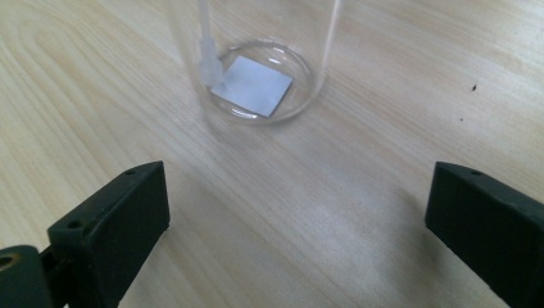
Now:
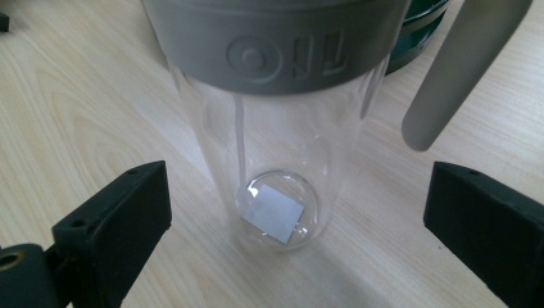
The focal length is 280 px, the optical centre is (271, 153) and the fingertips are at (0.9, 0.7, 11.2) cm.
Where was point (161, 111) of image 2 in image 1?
out of view
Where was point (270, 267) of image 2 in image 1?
[247, 146]
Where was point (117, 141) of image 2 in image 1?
[49, 18]
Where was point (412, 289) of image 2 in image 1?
[428, 164]
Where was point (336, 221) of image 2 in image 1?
[332, 95]
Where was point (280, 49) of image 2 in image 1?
out of view
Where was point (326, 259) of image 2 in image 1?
[320, 136]
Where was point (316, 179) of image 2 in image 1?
[304, 49]
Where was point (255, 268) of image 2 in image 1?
[229, 148]
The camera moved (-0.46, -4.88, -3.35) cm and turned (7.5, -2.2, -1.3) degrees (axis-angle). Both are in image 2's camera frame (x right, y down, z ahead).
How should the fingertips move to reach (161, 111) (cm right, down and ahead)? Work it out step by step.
Match in image 1: out of view, so can't triangulate
Depth by eye ≈ 21.8 cm
Right of the camera = (x − centre x) × depth / focal length = (161 − 271) × 21.8 / 280 = -8.6 cm
Down from the camera = (y − centre y) × depth / focal length = (111 − 153) × 21.8 / 280 = -3.3 cm
From the fingertips = (right, down, depth) − fingertips = (-8.6, -3.3, 21.8) − (0.9, 0.7, 11.2) = (-9.5, -4.0, 10.6) cm
If I closed now, would that point be between the fingertips? no
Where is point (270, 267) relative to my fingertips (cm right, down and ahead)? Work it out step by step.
Match in image 1: (247, 146)
Lens distortion: small
With the camera's turn undone = (247, 146) rotated by (-7.5, 2.2, 1.3) degrees = (257, 182)
Parallax in y = 182 − 267 = -85 px
Pixels from centre = 182 − 153 = 29 px
Depth = (focal length × move down − pixels from centre × move ahead) / parallax = (280 × (-4.88) − 29 × (-3.35)) / (-85) = (-1366.4 − (-97.15)) / (-85) = -1269.25 / (-85) = 14.9 cm
Right of the camera = (x − centre x) × depth / focal length = (270 − 271) × 14.9 / 280 = -0.1 cm
Down from the camera = (y − centre y) × depth / focal length = (267 − 153) × 14.9 / 280 = 6.1 cm
From the fingertips = (right, down, depth) − fingertips = (-0.1, 6.1, 14.9) − (0.9, 0.7, 11.2) = (-1.0, 5.4, 3.7) cm
If I closed now, would that point be between the fingertips? no
